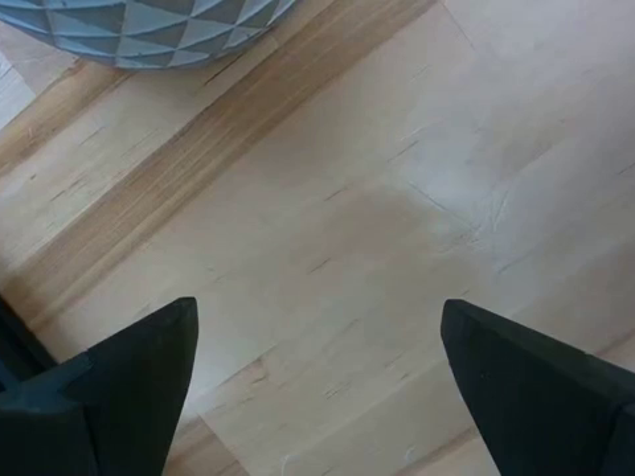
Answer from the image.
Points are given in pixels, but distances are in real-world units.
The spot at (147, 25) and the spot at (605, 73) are 18 cm apart.
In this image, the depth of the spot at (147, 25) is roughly 10 cm.
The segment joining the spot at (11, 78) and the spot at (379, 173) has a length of 15 cm.
